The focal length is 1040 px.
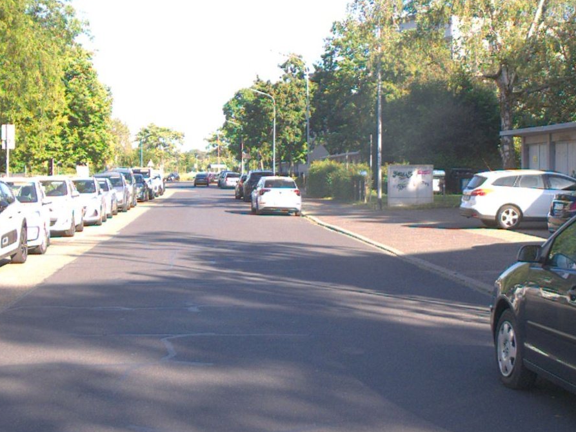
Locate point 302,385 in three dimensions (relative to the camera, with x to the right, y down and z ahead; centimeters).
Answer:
(10, 117, 764)

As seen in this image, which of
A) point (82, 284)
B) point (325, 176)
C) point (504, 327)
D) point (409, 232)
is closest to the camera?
point (504, 327)

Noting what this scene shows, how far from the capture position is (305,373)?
801 cm

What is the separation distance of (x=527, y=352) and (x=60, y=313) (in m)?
5.76

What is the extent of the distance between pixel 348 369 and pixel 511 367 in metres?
1.24

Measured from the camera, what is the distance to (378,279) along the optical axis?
15247mm

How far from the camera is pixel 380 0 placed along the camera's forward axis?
3755 centimetres

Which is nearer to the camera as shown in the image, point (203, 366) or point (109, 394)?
point (109, 394)

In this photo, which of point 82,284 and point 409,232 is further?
point 409,232

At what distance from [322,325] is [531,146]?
2967 cm

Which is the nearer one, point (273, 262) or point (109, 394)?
point (109, 394)

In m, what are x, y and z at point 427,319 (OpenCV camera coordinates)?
(1.48, 1.04, 11.20)

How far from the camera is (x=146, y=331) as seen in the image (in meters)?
10.0

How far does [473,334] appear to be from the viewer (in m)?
10.2

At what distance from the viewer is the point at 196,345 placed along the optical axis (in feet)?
30.3

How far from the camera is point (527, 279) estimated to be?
7579 millimetres

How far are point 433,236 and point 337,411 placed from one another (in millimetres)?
18646

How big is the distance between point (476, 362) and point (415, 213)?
2708 cm

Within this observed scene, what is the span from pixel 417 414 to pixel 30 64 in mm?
34116

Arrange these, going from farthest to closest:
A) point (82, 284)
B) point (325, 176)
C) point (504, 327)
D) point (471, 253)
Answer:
1. point (325, 176)
2. point (471, 253)
3. point (82, 284)
4. point (504, 327)

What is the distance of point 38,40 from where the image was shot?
3826 cm

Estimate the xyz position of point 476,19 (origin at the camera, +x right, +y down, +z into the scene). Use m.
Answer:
(6.86, -6.81, 38.04)

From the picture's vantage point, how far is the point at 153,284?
1446cm
